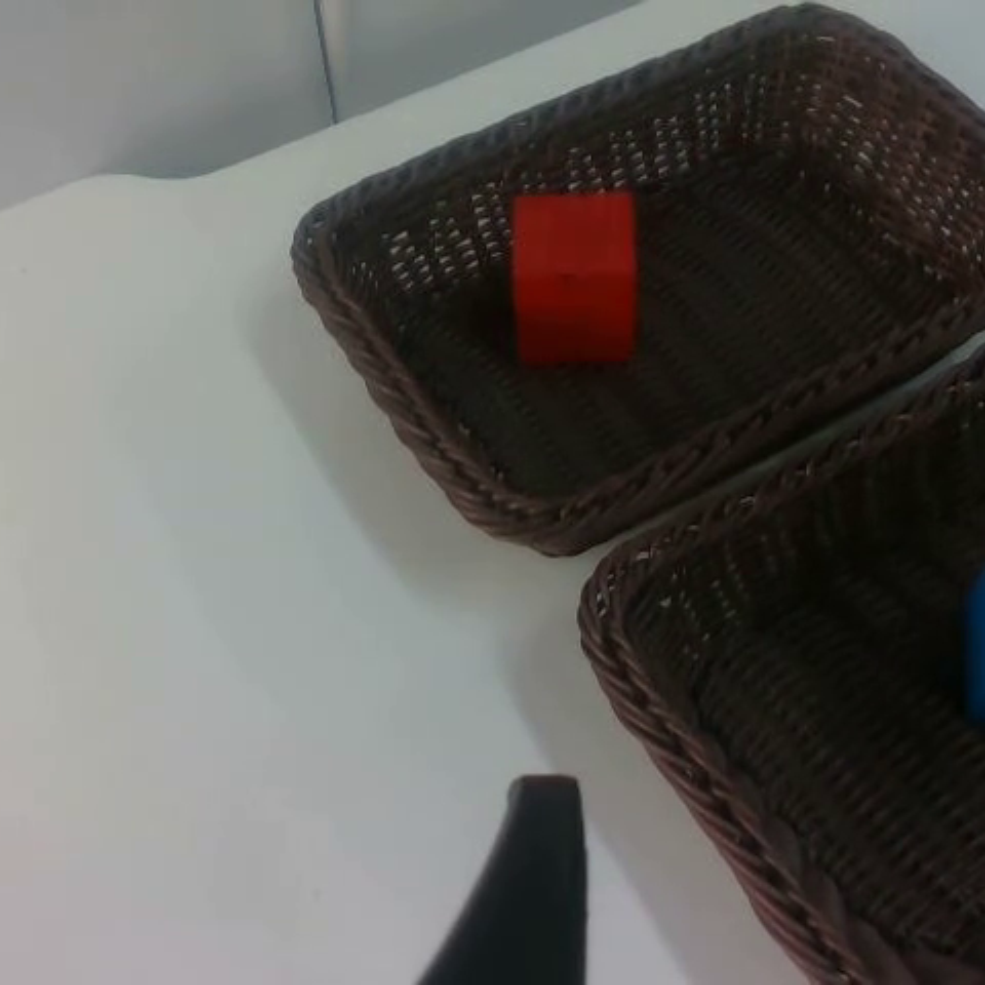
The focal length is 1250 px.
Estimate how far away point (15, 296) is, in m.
0.59
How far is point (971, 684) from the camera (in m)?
0.45
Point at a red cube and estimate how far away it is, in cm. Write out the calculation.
Location: (571, 241)
Endpoints: (572, 196), (577, 362)
Size in the image = √((577 − 572)² + (362 − 196)²) = 166 px
True size ≈ 6.7 cm
Depth = focal length × true size ÷ size in the image = 1250 × 6.7 ÷ 166 = 50.5 cm
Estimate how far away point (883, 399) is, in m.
0.49
